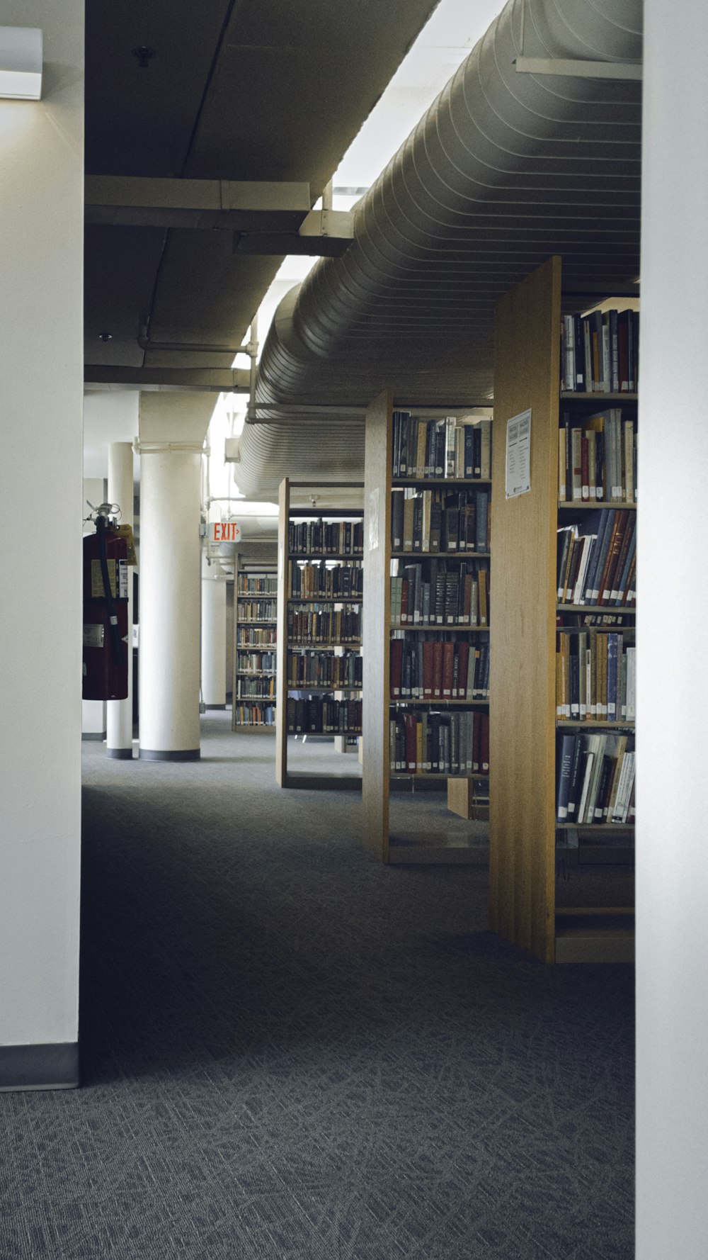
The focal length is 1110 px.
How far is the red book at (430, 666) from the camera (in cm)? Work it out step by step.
Edge pixels: (429, 641), (426, 699)
True span ≈ 32.0 cm
Apparent span = √((429 - 426)² + (699 - 641)²) = 58 px
Distance = focal length × true span / apparent span = 1110 × 32.0 / 58 = 612.4 cm
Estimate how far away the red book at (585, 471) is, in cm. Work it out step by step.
Edge pixels: (585, 434), (585, 501)
True span ≈ 24.9 cm
Apparent span = 501 - 434 = 67 px
Distance = focal length × true span / apparent span = 1110 × 24.9 / 67 = 412.5 cm
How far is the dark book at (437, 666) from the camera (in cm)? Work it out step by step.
Edge pixels: (438, 641), (436, 699)
True span ≈ 31.4 cm
Apparent span = √((438 - 436)² + (699 - 641)²) = 58 px
Distance = focal length × true span / apparent span = 1110 × 31.4 / 58 = 600.9 cm
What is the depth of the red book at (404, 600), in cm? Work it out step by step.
Edge pixels: (405, 577), (403, 624)
True span ≈ 25.6 cm
Apparent span = √((405 - 403)² + (624 - 577)²) = 47 px
Distance = focal length × true span / apparent span = 1110 × 25.6 / 47 = 604.6 cm
